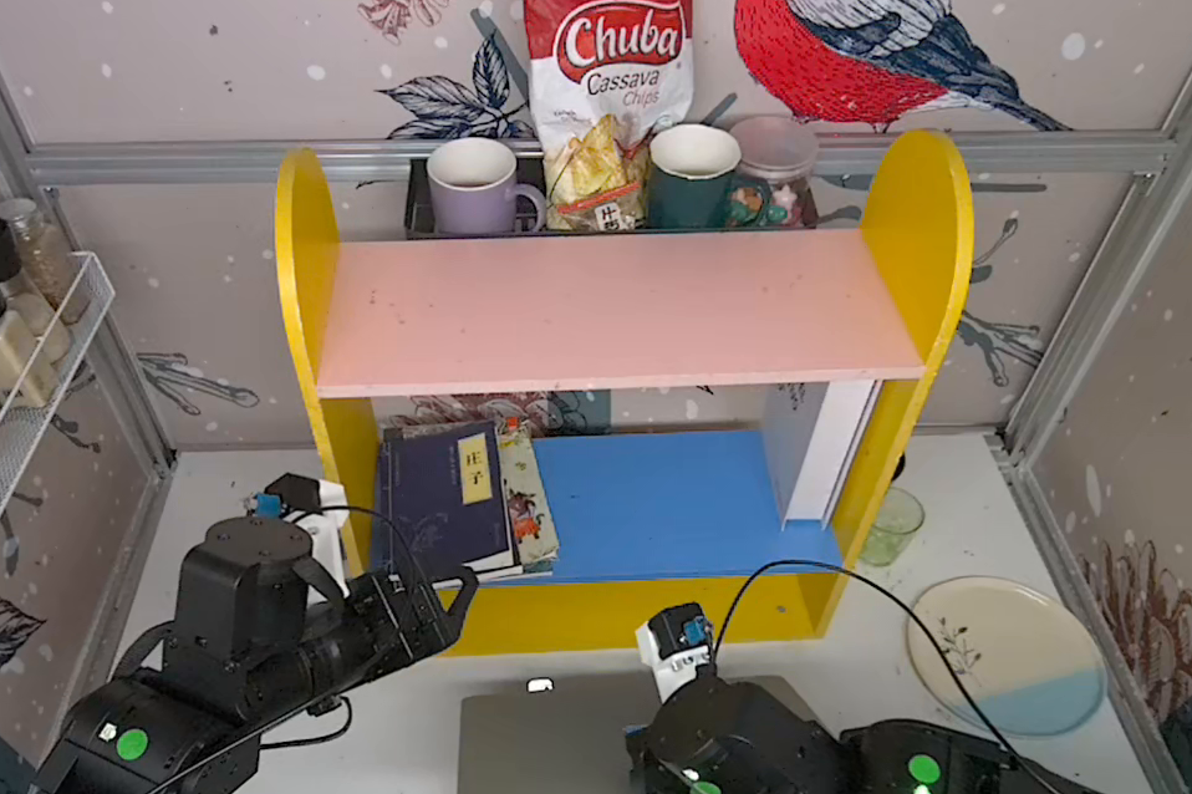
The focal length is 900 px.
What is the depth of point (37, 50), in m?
0.886
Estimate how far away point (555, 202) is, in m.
0.871
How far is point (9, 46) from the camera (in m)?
0.883
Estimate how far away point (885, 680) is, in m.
1.005
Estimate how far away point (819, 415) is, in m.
0.830
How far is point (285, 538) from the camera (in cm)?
50.1
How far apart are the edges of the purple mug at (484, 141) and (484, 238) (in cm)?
9.4
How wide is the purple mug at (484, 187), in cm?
10.1
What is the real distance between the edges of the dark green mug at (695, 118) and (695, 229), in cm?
10.5
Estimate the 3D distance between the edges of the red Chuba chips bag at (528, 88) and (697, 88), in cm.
17.3
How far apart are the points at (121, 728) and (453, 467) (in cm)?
55.7
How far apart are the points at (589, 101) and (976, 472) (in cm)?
74.2
